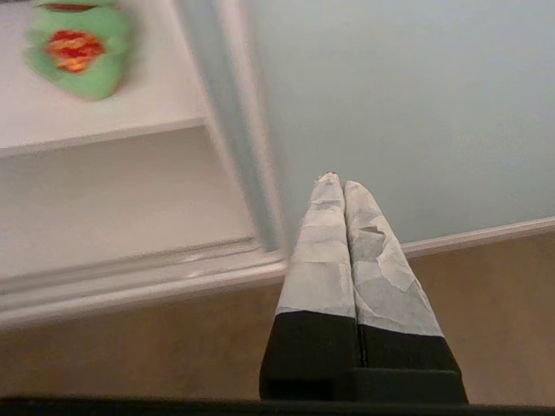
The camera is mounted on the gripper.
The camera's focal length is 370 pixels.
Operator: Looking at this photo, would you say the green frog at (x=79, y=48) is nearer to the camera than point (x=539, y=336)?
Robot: yes
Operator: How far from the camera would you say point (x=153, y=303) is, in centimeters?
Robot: roughly 97.0 cm
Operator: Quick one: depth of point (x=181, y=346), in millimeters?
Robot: roughly 938 mm
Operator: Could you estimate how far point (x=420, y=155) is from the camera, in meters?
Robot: roughly 0.561 m
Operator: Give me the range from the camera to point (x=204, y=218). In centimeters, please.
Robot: roughly 99.9 cm
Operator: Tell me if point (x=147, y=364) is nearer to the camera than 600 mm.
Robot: no
